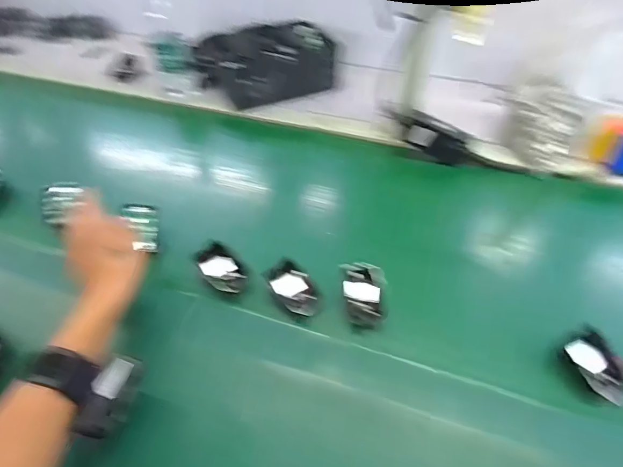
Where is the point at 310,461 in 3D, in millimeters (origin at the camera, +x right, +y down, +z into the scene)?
(-2, 274, 471)

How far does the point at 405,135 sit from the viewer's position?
65.7cm

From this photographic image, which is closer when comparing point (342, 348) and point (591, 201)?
point (342, 348)

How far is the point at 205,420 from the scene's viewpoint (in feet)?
1.43

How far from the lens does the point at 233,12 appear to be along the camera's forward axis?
6.719ft

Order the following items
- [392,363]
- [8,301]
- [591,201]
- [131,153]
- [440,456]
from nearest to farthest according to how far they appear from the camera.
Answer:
1. [440,456]
2. [392,363]
3. [591,201]
4. [8,301]
5. [131,153]

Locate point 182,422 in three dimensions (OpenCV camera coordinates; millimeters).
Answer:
(-137, 202, 419)

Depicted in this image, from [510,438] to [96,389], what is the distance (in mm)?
430

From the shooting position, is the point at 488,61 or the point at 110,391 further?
the point at 488,61

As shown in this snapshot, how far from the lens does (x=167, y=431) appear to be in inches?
16.03

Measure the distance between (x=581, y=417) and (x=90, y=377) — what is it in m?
0.49

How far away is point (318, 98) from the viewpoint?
32.09 inches

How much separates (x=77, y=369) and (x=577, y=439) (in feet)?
1.61

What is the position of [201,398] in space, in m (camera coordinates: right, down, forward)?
(-0.122, 0.184, 0.437)

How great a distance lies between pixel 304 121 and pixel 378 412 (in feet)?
1.74

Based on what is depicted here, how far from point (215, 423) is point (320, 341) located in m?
0.16

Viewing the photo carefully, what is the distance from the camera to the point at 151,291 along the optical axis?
49.6cm

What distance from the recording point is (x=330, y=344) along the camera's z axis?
20.61 inches

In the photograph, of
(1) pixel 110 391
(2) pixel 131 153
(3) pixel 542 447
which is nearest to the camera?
(1) pixel 110 391

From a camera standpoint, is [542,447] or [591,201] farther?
[591,201]

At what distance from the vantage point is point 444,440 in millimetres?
467

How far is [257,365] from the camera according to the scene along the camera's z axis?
483 millimetres

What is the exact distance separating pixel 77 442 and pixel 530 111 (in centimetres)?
73.4
